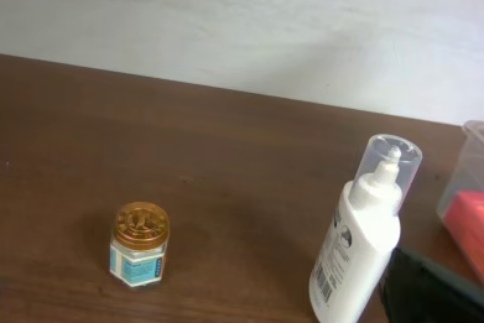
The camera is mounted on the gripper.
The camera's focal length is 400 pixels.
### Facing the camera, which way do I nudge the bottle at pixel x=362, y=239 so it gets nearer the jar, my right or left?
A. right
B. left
A. right

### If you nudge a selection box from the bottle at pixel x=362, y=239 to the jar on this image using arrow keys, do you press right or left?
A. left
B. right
A. left

